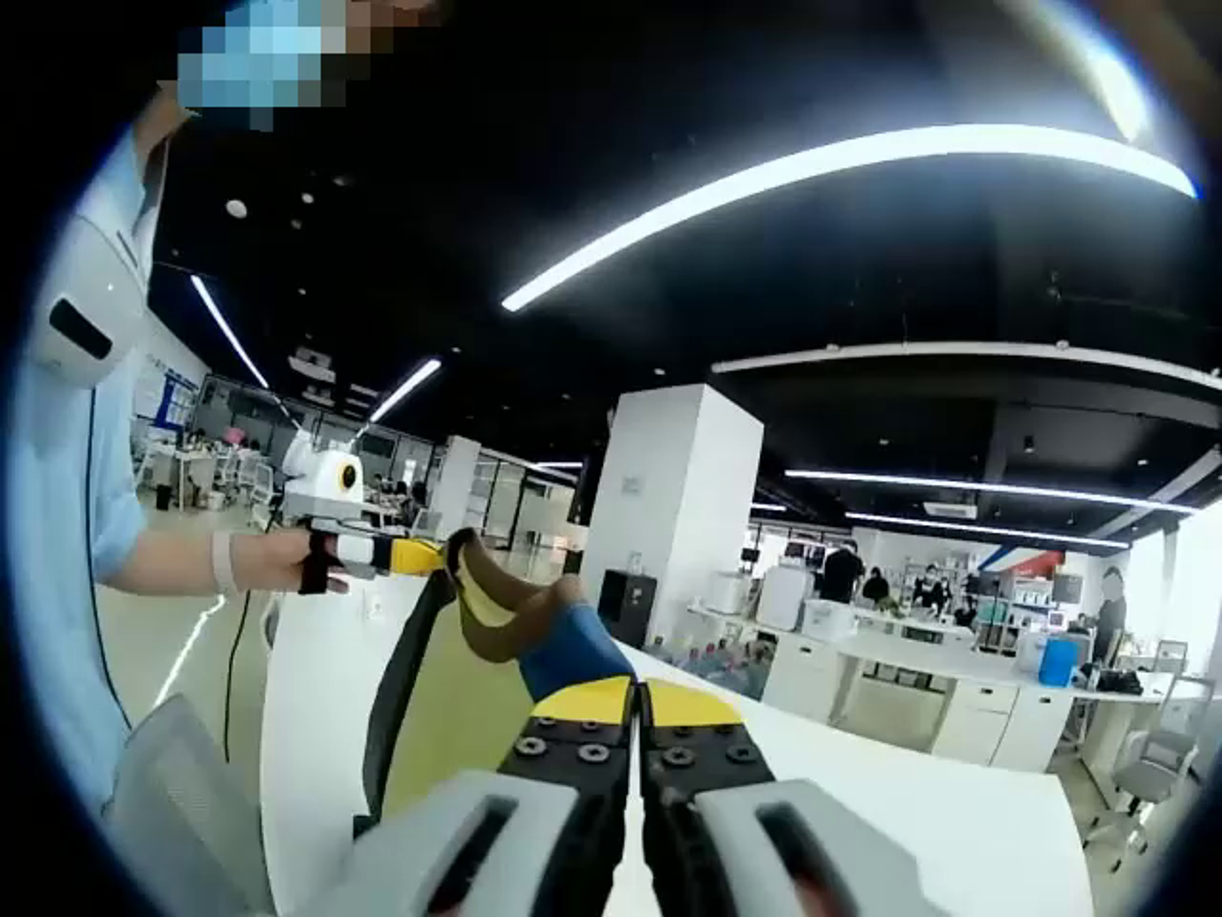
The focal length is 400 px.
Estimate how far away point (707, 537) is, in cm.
322.0
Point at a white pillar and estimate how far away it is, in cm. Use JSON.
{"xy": [676, 486], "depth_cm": 309.0}
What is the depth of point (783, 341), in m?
2.713
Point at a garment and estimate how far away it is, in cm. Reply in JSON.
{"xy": [846, 564], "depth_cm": 344.6}
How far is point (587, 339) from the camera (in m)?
3.220
